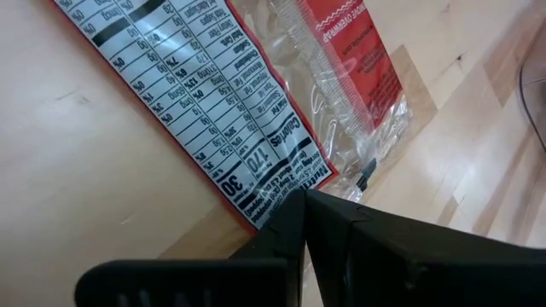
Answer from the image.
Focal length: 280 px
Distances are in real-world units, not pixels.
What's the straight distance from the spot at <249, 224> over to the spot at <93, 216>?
4.5 cm
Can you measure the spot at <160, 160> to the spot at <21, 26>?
4.7 cm
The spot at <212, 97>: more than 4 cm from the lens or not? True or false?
True
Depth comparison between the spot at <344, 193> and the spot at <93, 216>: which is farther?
The spot at <344, 193>
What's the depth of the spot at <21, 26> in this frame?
6.8 cm
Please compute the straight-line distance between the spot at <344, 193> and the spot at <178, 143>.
6.5 cm
